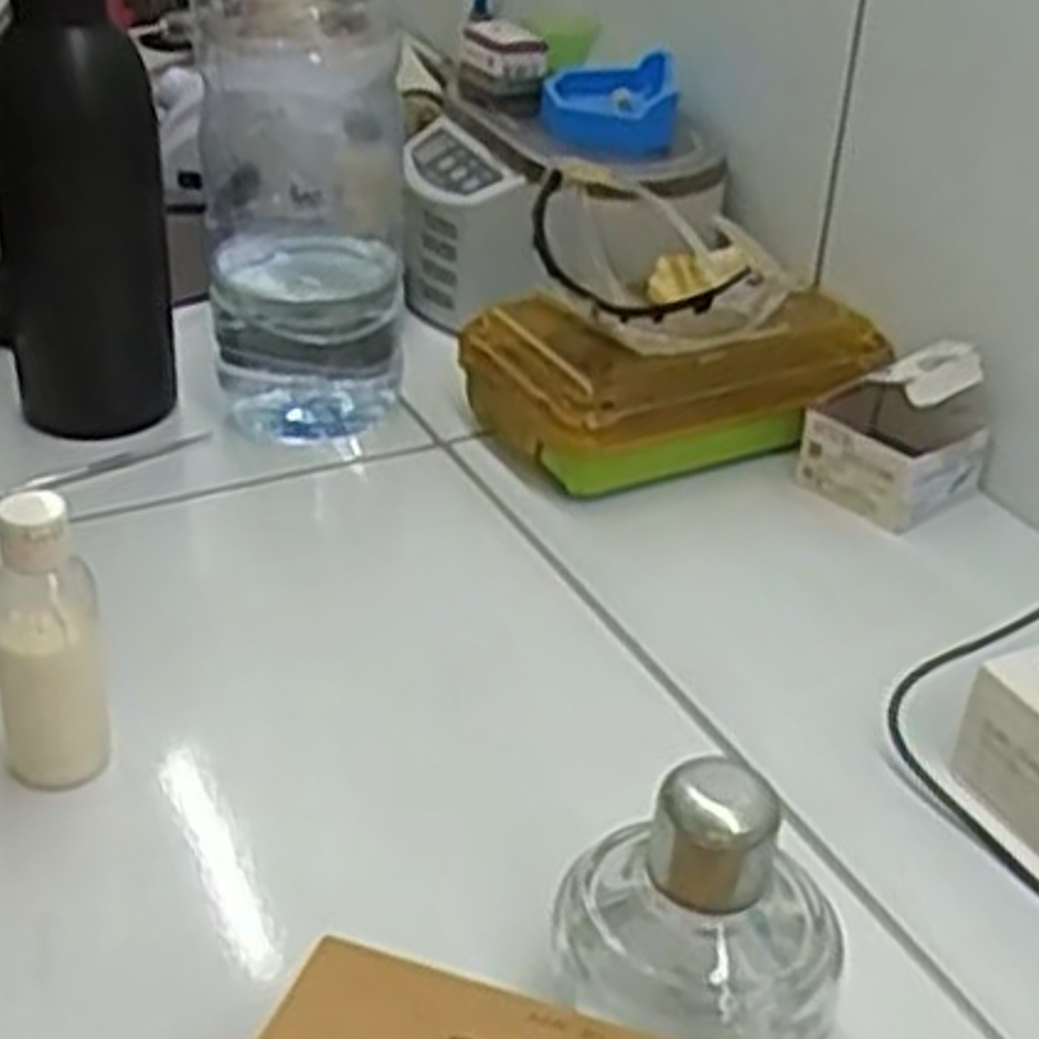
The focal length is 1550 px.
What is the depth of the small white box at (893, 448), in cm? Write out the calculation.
Edge pixels: (800, 436), (991, 436)
Actual span ≈ 8.0 cm
Apparent span = 991 - 800 = 191 px
Distance from the camera = focal length * actual span / apparent span = 1550 * 8.0 / 191 = 64.9 cm
